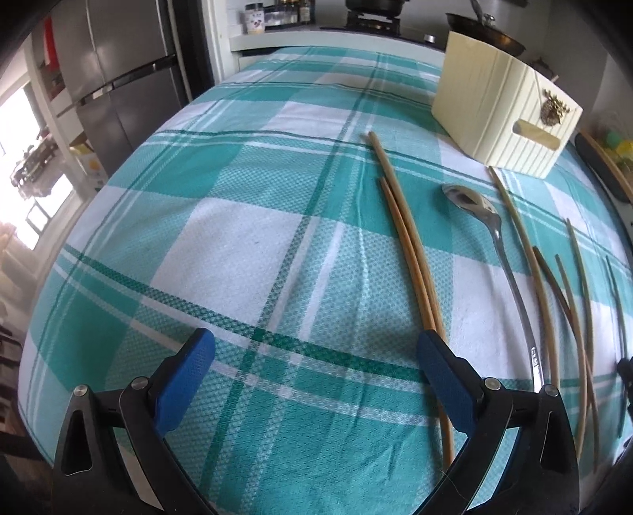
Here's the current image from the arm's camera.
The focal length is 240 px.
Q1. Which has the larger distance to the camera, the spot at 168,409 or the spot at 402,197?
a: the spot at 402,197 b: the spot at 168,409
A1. a

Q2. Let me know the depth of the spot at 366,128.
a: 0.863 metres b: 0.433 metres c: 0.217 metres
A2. c

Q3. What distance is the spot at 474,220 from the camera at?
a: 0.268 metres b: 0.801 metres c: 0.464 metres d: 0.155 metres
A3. d

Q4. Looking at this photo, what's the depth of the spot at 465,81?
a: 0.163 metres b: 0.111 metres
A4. a

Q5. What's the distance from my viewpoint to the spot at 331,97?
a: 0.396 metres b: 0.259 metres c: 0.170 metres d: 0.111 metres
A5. b

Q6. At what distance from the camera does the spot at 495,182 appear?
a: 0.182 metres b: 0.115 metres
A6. a

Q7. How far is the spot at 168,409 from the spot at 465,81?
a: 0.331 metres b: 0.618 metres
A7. a

